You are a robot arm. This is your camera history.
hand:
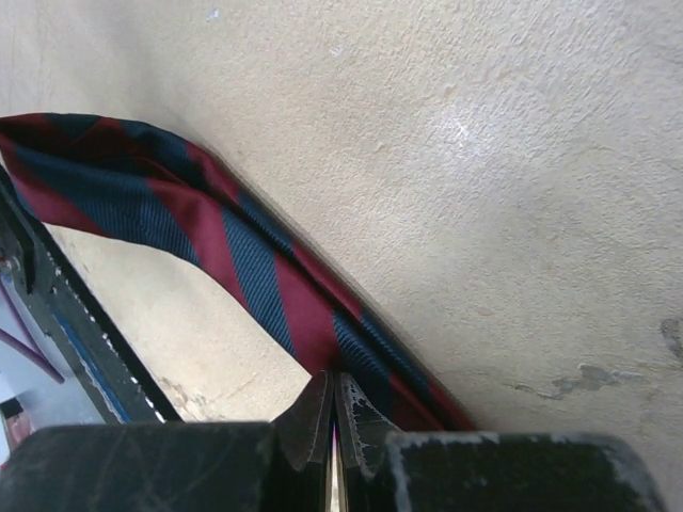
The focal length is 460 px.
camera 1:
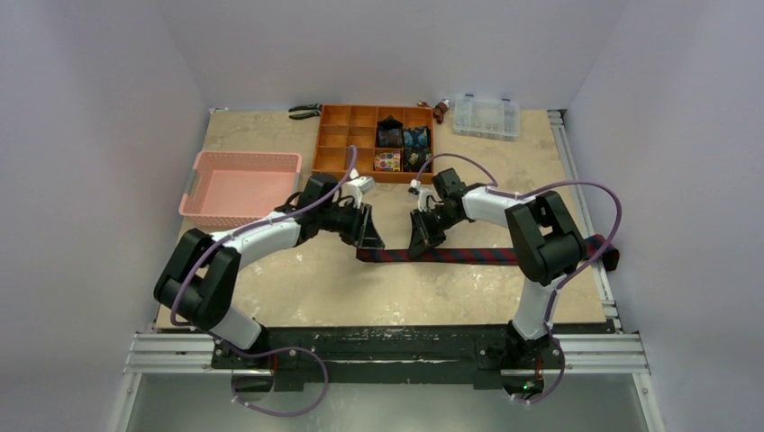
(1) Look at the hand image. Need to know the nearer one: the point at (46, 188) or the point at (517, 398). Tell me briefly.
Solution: Going with the point at (517, 398).
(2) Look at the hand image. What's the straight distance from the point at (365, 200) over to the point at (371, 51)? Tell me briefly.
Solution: Just about 39 mm.
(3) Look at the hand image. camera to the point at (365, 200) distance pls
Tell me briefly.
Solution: Roughly 133 mm.
